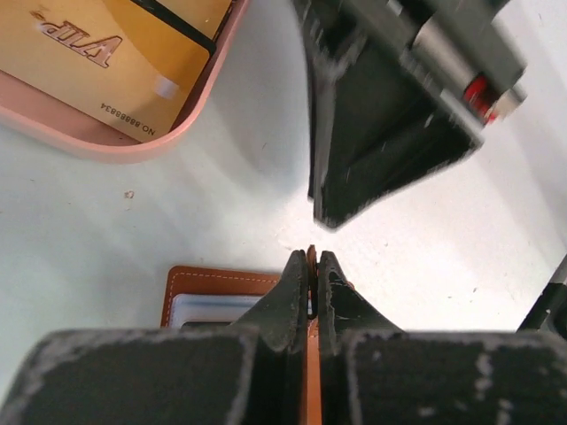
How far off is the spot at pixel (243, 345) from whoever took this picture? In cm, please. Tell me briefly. Somewhere near 3.4cm.
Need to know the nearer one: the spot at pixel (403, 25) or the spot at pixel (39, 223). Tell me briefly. Looks like the spot at pixel (403, 25).
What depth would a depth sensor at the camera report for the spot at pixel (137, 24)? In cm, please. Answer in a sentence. The camera is 17.9cm from the spot at pixel (137, 24).
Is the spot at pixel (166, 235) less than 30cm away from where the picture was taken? yes
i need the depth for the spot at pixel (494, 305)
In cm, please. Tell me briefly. Roughly 27.3cm.
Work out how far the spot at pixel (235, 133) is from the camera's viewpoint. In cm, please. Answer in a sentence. It's roughly 21.1cm from the lens.
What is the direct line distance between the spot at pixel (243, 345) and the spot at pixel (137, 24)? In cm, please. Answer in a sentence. My estimate is 18.5cm.
